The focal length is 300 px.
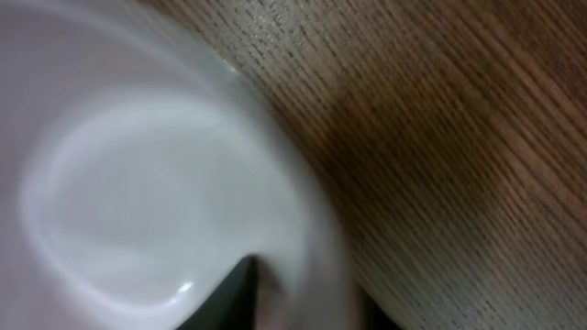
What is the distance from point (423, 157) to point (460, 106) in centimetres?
1.8

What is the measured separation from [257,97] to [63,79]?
0.060 metres

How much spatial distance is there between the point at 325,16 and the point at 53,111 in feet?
0.288

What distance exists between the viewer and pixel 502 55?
0.277ft

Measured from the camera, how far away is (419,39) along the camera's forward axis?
8.6 centimetres

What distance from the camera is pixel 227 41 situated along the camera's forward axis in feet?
0.299

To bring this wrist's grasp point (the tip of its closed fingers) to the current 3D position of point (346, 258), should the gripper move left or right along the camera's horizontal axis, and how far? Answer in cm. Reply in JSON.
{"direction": "right", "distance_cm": 1.8}

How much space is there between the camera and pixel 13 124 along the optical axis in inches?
3.63

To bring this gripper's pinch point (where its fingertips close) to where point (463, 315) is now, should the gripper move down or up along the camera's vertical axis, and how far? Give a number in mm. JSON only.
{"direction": "down", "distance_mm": 18}

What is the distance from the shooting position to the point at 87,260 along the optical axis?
0.099 metres

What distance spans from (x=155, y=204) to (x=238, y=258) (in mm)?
31

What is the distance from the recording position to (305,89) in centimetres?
9.2

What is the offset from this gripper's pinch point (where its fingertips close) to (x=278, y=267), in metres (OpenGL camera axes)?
(-0.004, 0.001, 0.000)

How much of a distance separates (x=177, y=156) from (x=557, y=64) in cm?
11.4

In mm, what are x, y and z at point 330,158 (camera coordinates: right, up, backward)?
(11, 2, -95)

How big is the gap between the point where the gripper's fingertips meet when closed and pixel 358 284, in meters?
0.023

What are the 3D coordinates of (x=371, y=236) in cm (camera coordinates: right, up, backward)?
(2.5, -2.4, -9.9)

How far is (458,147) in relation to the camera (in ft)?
0.298

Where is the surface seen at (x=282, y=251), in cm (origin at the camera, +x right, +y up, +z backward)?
(-0.4, -2.7, -9.4)

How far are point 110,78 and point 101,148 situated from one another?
0.072 feet

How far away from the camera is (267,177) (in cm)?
9.1

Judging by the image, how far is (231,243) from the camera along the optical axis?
0.305 feet
